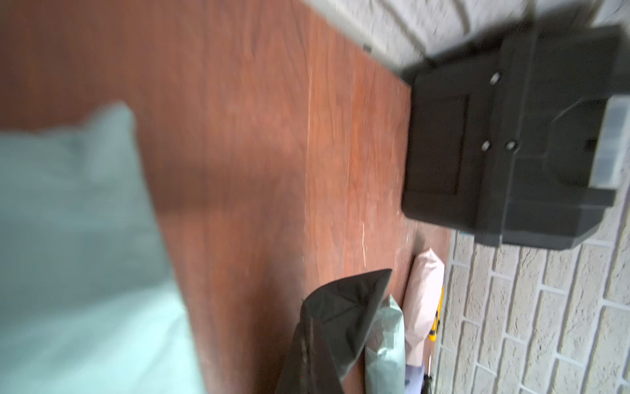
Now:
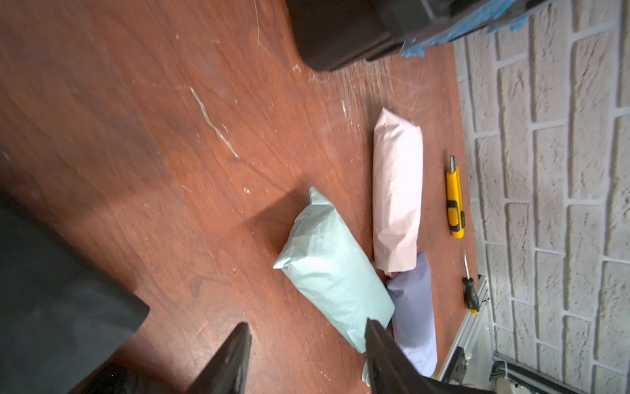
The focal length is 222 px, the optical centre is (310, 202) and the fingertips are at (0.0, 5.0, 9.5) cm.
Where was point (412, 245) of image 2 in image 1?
[422, 347]
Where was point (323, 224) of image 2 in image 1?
[398, 325]
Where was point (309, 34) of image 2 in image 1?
[418, 205]
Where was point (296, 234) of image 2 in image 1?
[384, 328]
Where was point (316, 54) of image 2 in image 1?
[413, 211]
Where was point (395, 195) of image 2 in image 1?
[422, 308]
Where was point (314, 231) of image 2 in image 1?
[394, 330]
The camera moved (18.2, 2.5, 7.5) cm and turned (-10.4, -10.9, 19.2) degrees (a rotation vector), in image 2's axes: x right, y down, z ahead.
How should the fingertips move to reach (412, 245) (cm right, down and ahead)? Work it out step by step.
In image 1: (422, 347)
Lens distortion: small
With the camera's turn undone = (422, 347) rotated by (10.4, 10.9, -19.2) degrees = (507, 259)
Disparity in x = 507 − 412 = 95 px
Pixels from centre = 507 − 310 = 197 px
Depth = (focal length × move right − pixels from centre × move ahead) / disparity = (222 × 18.2 − 197 × 7.5) / 95 = (4040.4 − 1477.5) / 95 = 2562.9 / 95 = 27.0 cm
Right of the camera ≈ 12.5 cm
Down from the camera ≈ 4.8 cm
From the fingertips = (right, down, depth) − fingertips = (12.5, 4.8, 27.0) − (0.0, 5.0, 9.5) = (12.5, -0.2, 17.5) cm
Between the fingers? no
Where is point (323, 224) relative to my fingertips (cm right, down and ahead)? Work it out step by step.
In image 1: (398, 325)
Lens distortion: small
With the camera's turn undone = (398, 325) rotated by (10.4, 10.9, -19.2) degrees = (474, 245)
Disparity in x = 474 − 323 = 151 px
Pixels from centre = 474 − 310 = 164 px
Depth = (focal length × move right − pixels from centre × move ahead) / disparity = (222 × 18.2 − 164 × 7.5) / 151 = (4040.4 − 1230) / 151 = 2810.4 / 151 = 18.6 cm
Right of the camera = (x − centre x) × depth / focal length = (323 − 310) × 18.6 / 222 = 1.1 cm
Down from the camera = (y − centre y) × depth / focal length = (224 − 202) × 18.6 / 222 = 1.8 cm
From the fingertips = (right, down, depth) − fingertips = (1.1, 1.8, 18.6) − (0.0, 5.0, 9.5) = (1.1, -3.2, 9.1) cm
Between the fingers? no
